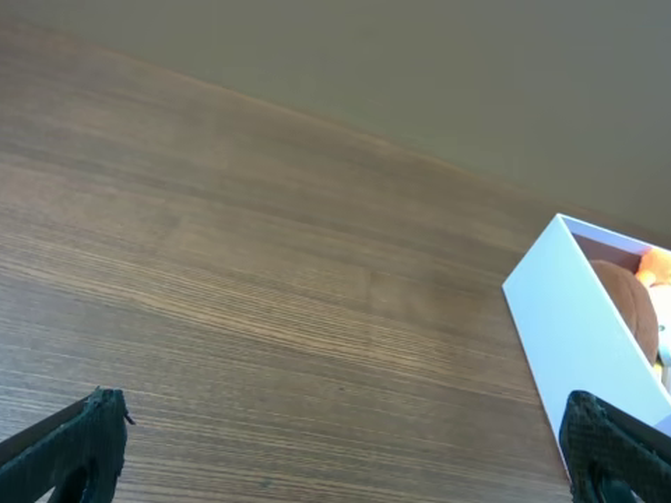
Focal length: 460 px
Q: How far does the TCP still need to travel forward to reach the level of the plush toy located at x=622, y=287?
A: 21.8 centimeters.
Q: In this picture, the plush toy located at x=622, y=287 is left of the gripper or right?
A: Right.
